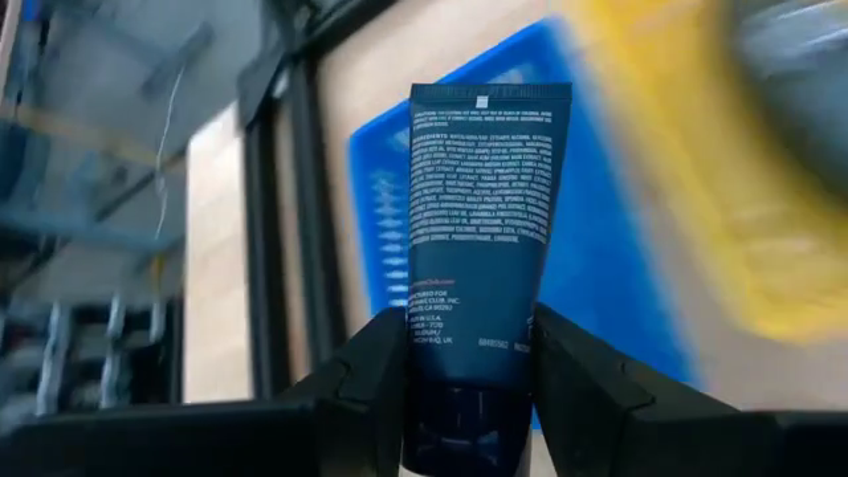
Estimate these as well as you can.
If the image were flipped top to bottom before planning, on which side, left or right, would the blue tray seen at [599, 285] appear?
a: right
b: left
a: right
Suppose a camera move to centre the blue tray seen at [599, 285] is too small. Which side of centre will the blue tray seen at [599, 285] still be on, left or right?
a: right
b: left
a: right
